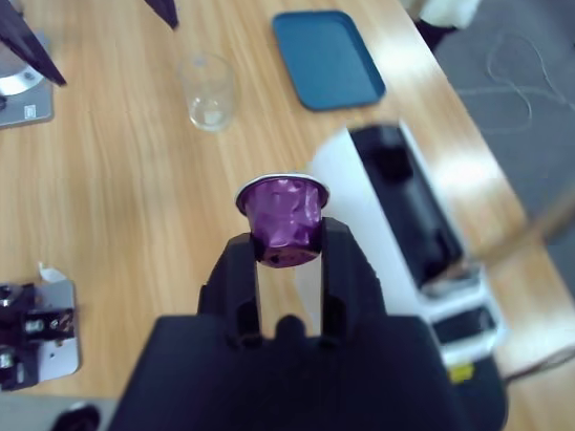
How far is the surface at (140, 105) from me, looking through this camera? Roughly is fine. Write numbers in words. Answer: Fifty-one centimetres
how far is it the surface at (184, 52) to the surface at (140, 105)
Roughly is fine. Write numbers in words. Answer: Fourteen centimetres
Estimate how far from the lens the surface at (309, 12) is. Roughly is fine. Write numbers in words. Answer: Sixty-six centimetres
